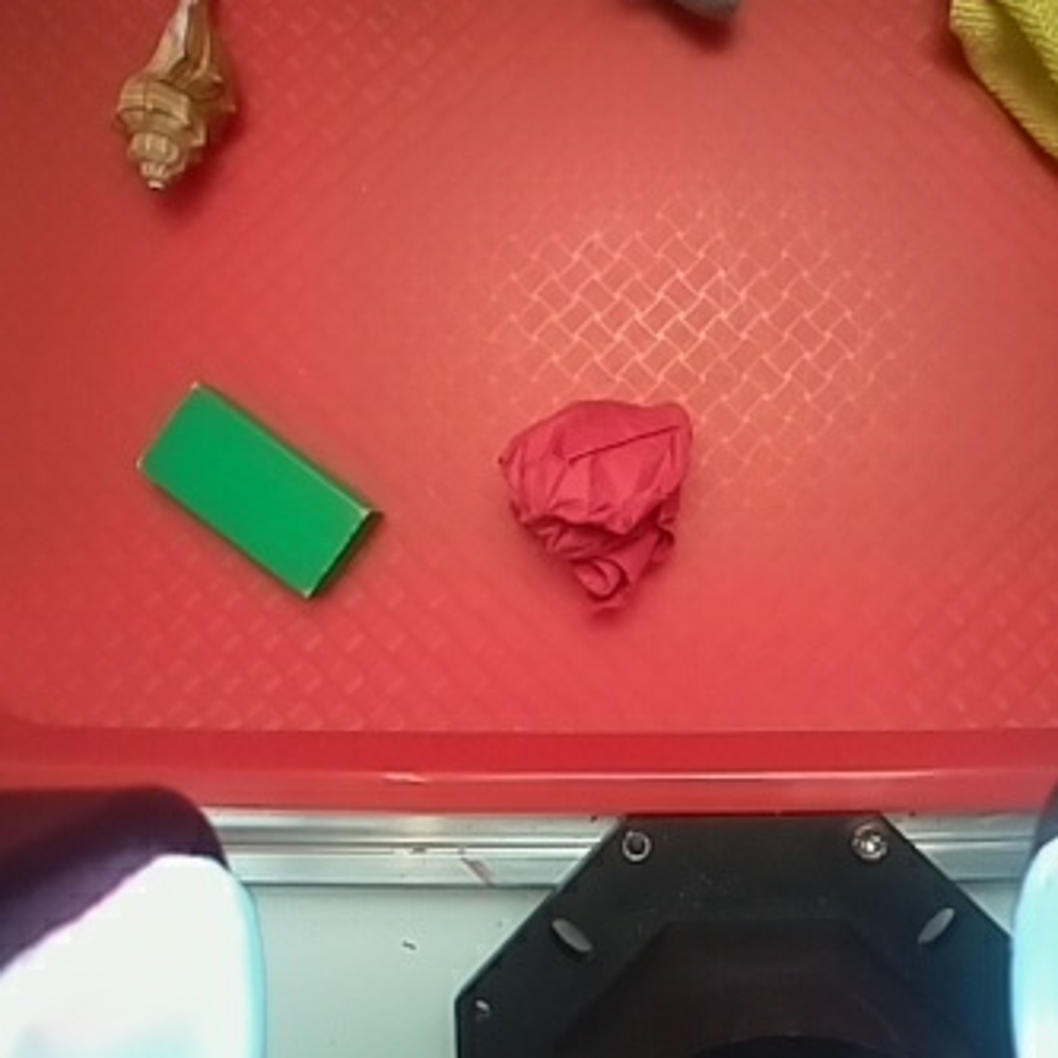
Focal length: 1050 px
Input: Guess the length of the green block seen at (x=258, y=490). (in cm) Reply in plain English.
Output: End to end, the green block seen at (x=258, y=490) spans about 6.3 centimeters.
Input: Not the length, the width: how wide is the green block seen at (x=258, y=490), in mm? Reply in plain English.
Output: The green block seen at (x=258, y=490) is approximately 32 millimeters in width.
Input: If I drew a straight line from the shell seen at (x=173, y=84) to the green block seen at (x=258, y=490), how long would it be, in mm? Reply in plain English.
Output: A string stretched from the shell seen at (x=173, y=84) to the green block seen at (x=258, y=490) would measure 115 millimeters.
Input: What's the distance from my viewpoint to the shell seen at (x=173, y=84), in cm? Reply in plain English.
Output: From where the picture was taken, the shell seen at (x=173, y=84) is about 28.4 centimeters away.
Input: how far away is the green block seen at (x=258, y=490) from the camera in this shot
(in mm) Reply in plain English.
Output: The green block seen at (x=258, y=490) sits 288 millimeters from the camera.
